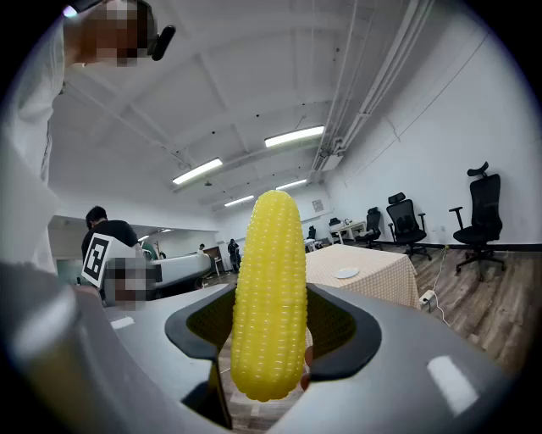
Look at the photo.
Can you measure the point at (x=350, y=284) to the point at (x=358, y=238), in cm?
~297 cm
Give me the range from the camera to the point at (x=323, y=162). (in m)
The point at (x=323, y=162) sits about 3.70 m away.
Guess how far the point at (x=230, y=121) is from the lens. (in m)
Roughly 2.25 m from the viewpoint.
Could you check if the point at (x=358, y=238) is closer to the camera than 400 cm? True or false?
True.
